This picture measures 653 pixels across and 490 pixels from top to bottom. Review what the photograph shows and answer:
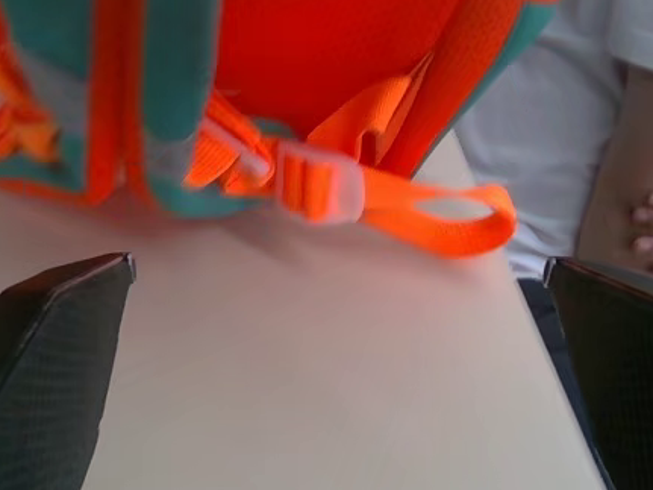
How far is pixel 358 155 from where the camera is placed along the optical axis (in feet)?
0.667

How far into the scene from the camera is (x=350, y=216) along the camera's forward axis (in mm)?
201

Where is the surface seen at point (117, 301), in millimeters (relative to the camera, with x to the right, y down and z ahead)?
(-34, 9, 95)

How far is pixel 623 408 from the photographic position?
7.9 centimetres

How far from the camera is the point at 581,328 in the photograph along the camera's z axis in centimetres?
9.3

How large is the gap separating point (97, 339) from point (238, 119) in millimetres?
98

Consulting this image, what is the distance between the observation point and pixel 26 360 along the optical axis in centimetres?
6.3

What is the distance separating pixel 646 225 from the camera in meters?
0.576

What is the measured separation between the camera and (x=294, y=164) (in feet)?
0.597

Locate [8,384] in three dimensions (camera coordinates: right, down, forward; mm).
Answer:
(-32, 14, 60)

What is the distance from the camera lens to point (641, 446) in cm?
7.5

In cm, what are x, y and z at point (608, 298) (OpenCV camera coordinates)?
(3.9, 0.7, 8.5)

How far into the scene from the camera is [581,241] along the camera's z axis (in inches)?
26.03
